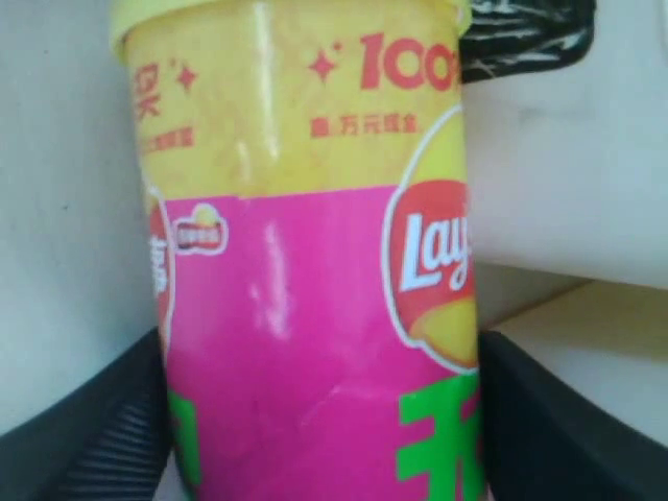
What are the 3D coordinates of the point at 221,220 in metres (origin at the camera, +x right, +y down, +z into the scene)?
(-0.017, -0.001, 0.078)

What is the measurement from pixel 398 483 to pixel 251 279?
3.9cm

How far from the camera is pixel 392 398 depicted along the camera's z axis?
0.261 feet

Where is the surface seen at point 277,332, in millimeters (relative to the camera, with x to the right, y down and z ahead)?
(-8, 15, 77)

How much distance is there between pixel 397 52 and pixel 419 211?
0.02m

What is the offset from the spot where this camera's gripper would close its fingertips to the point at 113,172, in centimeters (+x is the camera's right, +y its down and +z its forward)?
(-5.2, -4.5, 0.3)

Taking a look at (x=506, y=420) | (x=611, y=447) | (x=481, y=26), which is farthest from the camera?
(x=481, y=26)

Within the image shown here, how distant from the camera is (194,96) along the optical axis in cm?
7.7

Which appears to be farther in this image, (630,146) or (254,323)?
(630,146)

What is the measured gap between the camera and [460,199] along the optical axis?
3.47 inches

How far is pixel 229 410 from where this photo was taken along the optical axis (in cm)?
8.3

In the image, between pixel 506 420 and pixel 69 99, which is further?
pixel 69 99

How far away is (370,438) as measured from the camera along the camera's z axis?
7.8 cm

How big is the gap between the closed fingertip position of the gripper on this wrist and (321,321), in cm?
4.8

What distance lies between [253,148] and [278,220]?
11 millimetres

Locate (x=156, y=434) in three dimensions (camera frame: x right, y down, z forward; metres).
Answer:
(-0.025, 0.029, 0.074)

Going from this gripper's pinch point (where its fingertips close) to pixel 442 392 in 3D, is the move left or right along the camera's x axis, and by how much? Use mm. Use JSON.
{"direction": "right", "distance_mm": 19}

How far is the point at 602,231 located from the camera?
0.12m

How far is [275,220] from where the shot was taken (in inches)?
2.96

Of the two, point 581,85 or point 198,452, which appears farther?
point 581,85

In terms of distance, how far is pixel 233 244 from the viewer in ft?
0.25

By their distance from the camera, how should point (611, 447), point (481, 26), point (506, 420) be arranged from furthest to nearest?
point (481, 26) → point (506, 420) → point (611, 447)

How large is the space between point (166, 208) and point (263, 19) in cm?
3.3

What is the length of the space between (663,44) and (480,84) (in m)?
0.04

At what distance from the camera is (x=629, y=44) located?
9.5 centimetres
